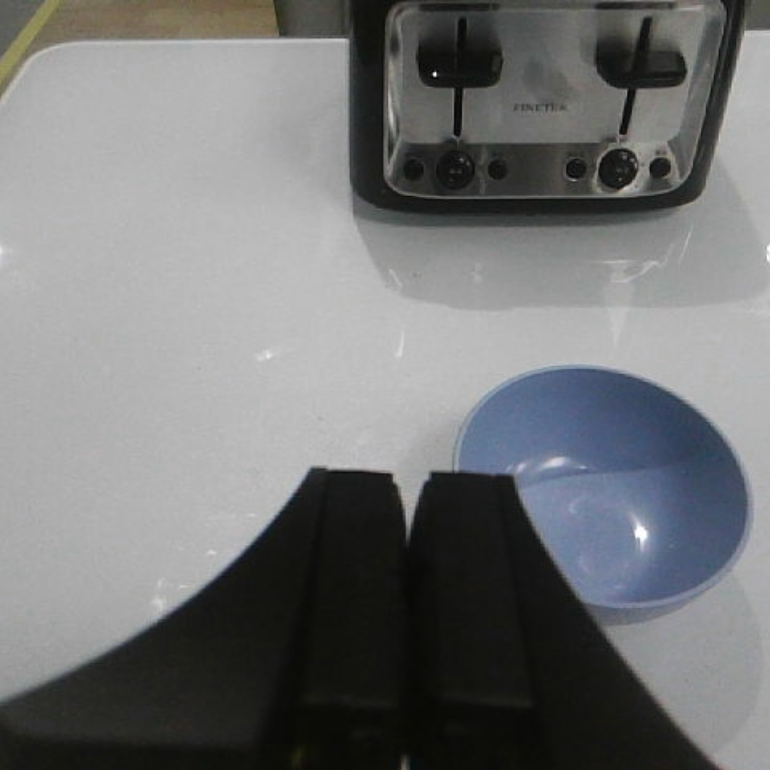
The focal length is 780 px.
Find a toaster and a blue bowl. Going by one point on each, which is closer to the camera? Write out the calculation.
Toaster: pixel (509, 105), depth ≈ 53.6 cm
Blue bowl: pixel (629, 482), depth ≈ 42.0 cm
Comparison: 42.0 < 53.6
Closer: blue bowl
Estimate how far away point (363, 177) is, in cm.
57.7
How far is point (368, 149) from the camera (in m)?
0.560
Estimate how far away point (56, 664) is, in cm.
36.0
